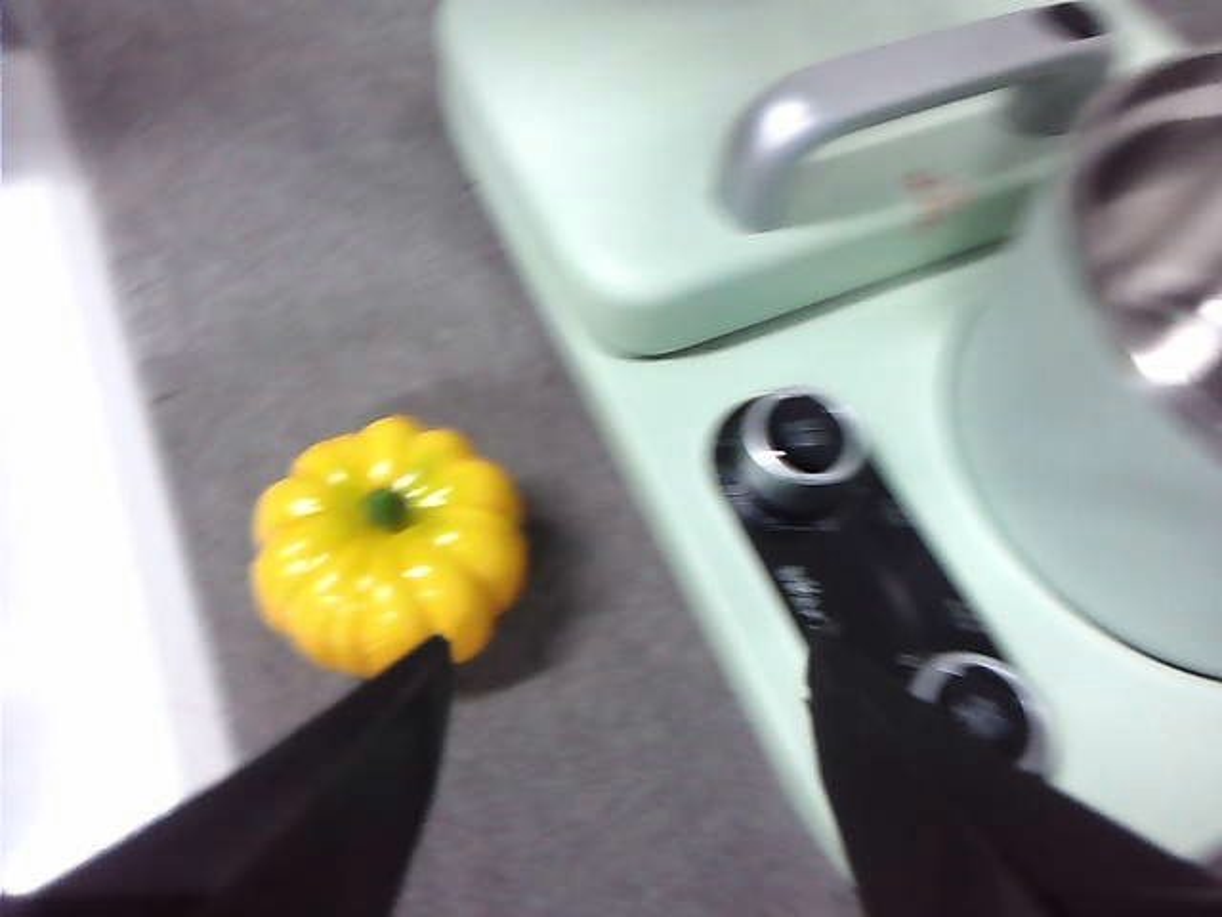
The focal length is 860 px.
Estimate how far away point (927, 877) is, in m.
0.083
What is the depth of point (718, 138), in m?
0.281
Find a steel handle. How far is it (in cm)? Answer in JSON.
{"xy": [1051, 52], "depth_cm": 25.5}
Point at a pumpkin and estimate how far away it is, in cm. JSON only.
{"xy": [388, 535], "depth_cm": 25.1}
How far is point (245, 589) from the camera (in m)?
0.292
